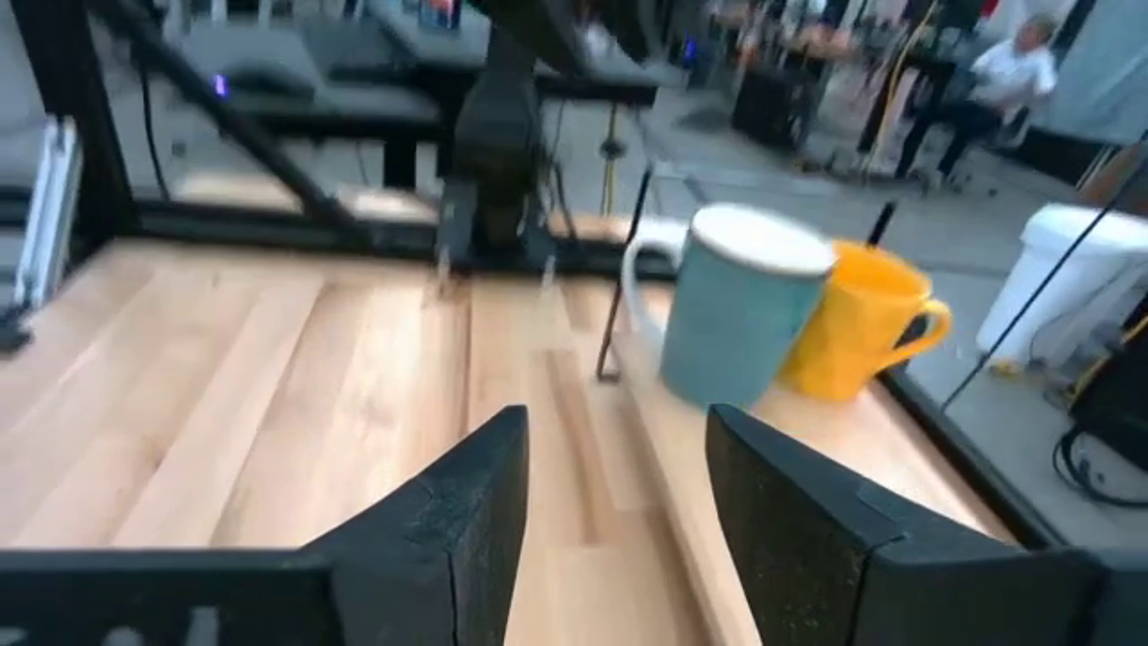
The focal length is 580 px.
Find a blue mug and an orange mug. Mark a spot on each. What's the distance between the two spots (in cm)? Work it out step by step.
Blue mug: at (750, 259), depth ≈ 34.1 cm
Orange mug: at (879, 314), depth ≈ 38.6 cm
Offset in the image plane ≈ 10.5 cm
Depth offset = 38.6 − 34.1 = 4.5 cm
Straight-line distance = √(offset in the image plane² + depth offset²) = √(10.5² + 4.5²) = 11.4 cm
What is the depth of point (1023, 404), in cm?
206.6
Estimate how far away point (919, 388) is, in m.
0.52
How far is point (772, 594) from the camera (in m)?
0.08
